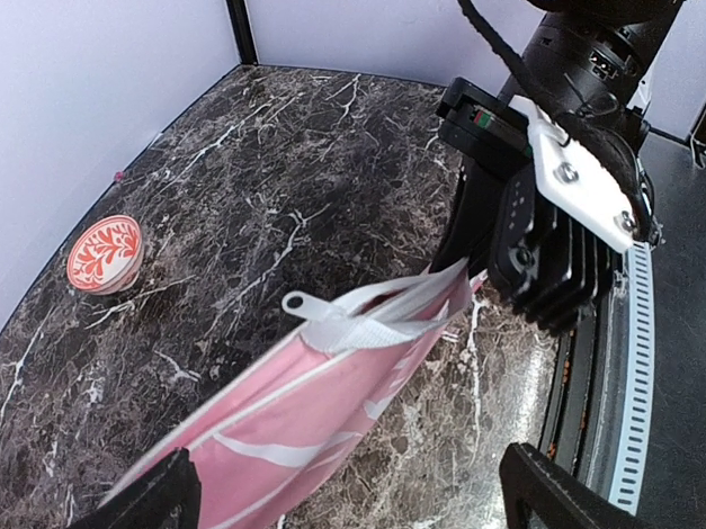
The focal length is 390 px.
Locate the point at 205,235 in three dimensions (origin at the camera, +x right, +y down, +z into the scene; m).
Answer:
(-0.194, -0.038, 0.484)

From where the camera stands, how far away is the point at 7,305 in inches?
17.31

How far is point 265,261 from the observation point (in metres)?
0.453

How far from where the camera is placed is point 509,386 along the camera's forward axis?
346 mm

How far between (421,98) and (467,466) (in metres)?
0.583

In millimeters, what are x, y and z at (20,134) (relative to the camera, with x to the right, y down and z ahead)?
(-494, -197, 404)

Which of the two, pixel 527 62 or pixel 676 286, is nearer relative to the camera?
pixel 527 62

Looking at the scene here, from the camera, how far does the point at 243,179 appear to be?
1.781 feet

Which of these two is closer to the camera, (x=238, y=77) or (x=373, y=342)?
(x=373, y=342)

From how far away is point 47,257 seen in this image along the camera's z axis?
1.656 ft

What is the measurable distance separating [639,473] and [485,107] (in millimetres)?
379

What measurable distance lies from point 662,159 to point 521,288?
70.2cm

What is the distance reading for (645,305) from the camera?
1.235ft

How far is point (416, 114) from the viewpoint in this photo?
0.610 m

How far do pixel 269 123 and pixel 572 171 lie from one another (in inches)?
23.82

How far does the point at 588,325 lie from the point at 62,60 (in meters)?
0.816

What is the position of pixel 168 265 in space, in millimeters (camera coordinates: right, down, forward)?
(-238, 0, 461)

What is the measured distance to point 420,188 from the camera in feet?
1.659

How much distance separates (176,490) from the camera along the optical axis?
0.076 m

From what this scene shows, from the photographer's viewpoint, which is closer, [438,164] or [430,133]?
[438,164]

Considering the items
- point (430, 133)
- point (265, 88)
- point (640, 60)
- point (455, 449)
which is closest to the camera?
point (640, 60)

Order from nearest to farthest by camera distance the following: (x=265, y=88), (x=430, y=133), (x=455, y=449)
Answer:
(x=455, y=449), (x=430, y=133), (x=265, y=88)

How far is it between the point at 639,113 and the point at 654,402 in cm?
34.2
